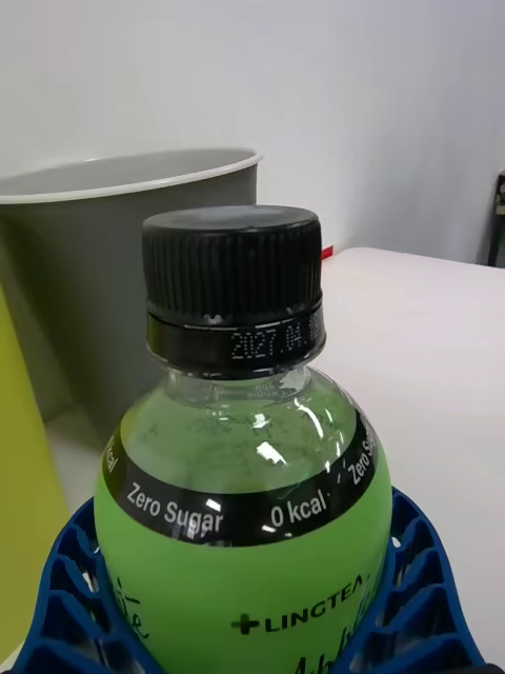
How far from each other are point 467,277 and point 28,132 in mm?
604

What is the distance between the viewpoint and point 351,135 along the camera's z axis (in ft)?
2.273

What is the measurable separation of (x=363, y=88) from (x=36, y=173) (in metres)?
0.564

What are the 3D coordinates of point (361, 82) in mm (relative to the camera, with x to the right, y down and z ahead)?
(180, -418, 668)

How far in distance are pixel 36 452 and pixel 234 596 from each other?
199 millimetres

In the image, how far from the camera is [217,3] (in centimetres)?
43.9

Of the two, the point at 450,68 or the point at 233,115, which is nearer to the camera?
the point at 233,115

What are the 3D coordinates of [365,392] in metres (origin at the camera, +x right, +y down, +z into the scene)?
(0.116, 0.054, 0.418)

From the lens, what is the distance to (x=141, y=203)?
0.230 m

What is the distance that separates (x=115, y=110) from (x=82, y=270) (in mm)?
226

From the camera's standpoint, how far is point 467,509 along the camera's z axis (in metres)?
0.294

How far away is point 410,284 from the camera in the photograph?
2.072ft

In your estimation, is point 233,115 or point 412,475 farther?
point 233,115

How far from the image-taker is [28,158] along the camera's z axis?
34.5 centimetres

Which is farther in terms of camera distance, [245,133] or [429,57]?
[429,57]

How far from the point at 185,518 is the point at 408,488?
275 millimetres

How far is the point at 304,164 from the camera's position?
0.627 meters

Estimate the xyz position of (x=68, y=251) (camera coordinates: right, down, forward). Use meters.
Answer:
(-0.106, -0.051, 0.240)

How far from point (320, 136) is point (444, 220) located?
2.040 ft

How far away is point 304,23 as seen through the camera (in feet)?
1.776

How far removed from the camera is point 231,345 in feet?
0.273

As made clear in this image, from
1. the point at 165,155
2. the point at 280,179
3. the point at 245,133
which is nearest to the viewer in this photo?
the point at 165,155

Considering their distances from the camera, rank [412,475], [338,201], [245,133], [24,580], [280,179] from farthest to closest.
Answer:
[338,201], [280,179], [245,133], [412,475], [24,580]
